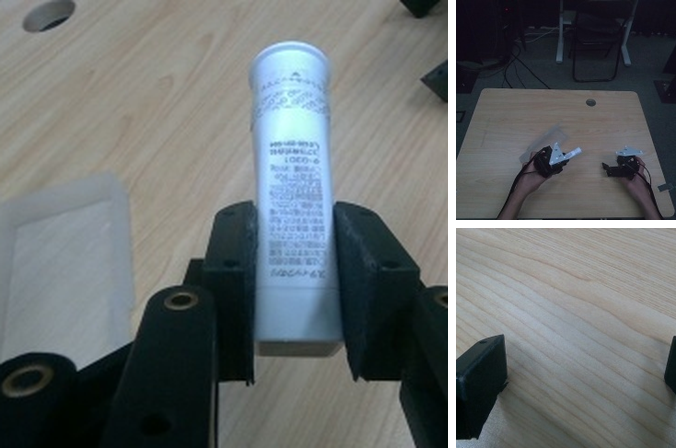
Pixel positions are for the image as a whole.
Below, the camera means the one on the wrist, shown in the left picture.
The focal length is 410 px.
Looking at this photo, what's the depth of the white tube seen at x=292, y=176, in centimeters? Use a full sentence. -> Measured from the camera, the white tube seen at x=292, y=176 is 10.4 centimeters away.
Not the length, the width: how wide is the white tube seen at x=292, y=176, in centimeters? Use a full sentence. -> A grasp on the white tube seen at x=292, y=176 requires a jaw opening of about 1.9 centimeters.
